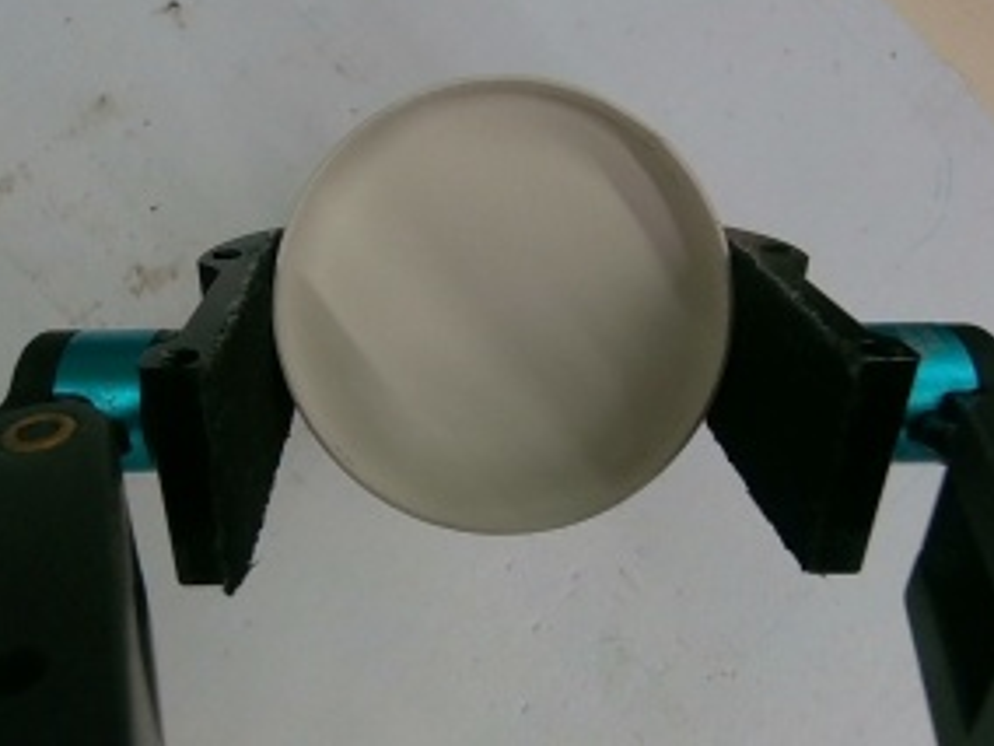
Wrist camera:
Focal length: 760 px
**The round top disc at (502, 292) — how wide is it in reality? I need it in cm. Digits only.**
5.8

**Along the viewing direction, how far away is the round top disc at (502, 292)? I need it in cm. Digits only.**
9.9

